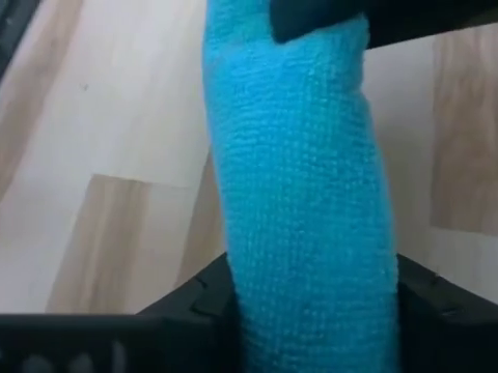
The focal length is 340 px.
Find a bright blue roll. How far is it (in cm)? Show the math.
Position in the image: (306, 205)
Opposite edges: (221, 196), (383, 175)
Size in pixels = √((383 − 221)² + (196 − 175)²) = 163 px
True size ≈ 4.0 cm
Depth = focal length × true size / size in pixels = 340 × 4.0 / 163 = 8.3 cm
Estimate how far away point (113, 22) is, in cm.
16.0
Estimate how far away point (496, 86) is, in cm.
14.8
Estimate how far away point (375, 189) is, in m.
0.079
